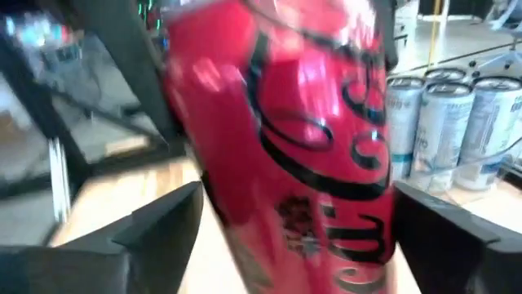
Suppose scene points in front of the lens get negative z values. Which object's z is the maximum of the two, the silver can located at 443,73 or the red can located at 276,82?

the red can

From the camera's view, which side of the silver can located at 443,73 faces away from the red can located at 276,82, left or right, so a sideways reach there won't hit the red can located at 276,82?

right

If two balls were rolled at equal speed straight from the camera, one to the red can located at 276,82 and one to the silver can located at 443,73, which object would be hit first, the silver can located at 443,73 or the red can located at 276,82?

the red can

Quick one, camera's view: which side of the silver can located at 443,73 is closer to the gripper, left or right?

left

